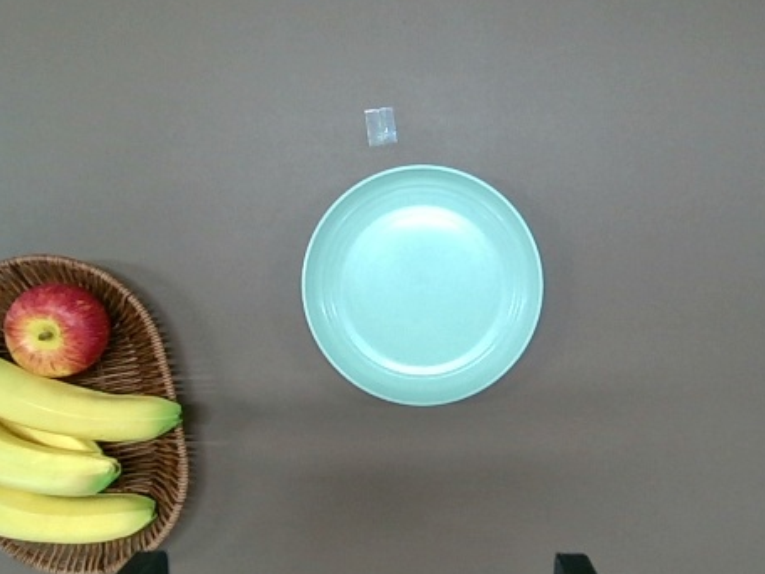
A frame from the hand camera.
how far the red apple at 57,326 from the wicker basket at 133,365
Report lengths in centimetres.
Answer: About 7.6 centimetres apart.
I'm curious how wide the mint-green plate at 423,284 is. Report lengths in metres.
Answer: About 0.198 metres, judging by the image.
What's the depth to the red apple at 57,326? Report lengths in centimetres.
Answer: About 48.9 centimetres.
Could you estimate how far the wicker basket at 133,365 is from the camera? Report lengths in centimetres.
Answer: Roughly 54.9 centimetres from the viewpoint.
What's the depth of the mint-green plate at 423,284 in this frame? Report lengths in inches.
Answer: Maybe 21.8 inches.
